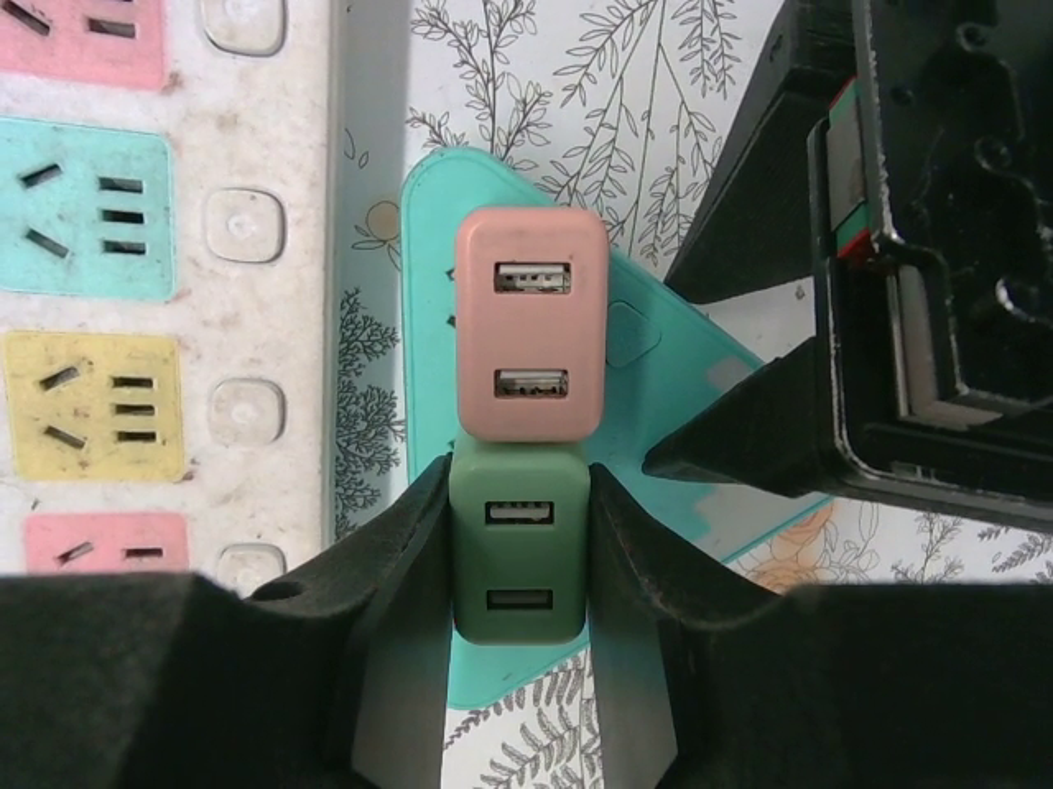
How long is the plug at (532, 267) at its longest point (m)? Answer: 0.039 meters
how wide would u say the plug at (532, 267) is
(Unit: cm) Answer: 2.4 centimeters
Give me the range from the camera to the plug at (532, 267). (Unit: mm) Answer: 106 millimeters
